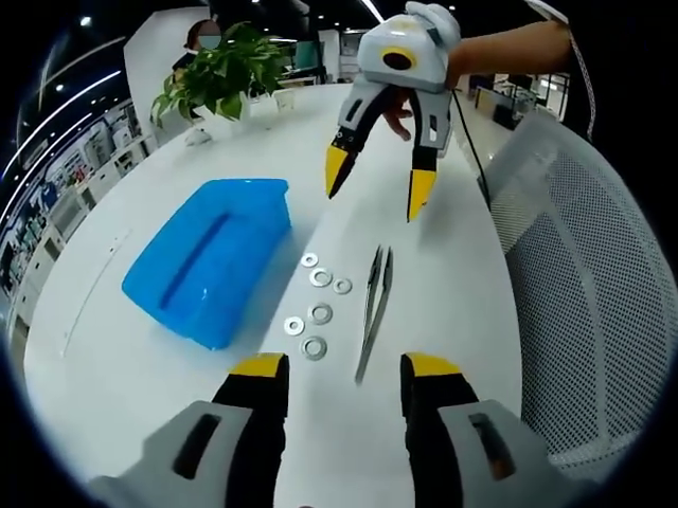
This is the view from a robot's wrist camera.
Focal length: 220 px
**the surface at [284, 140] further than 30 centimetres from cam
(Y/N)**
Y

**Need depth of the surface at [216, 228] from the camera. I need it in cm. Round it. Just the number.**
24

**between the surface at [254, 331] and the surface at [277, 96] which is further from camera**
surface at [277, 96]

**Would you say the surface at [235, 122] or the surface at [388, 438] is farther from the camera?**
surface at [235, 122]

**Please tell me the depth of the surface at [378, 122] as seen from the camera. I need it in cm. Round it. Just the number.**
49

